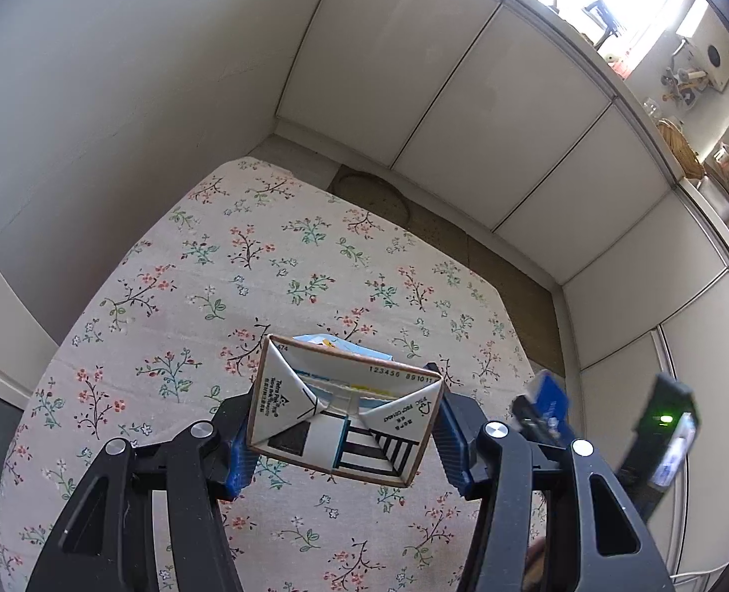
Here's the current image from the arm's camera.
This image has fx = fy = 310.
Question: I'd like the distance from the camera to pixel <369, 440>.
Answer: 8.2 centimetres

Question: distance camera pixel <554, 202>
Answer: 80.8 centimetres

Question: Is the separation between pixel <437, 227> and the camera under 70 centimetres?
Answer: no

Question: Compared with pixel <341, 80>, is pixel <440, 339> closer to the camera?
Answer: yes

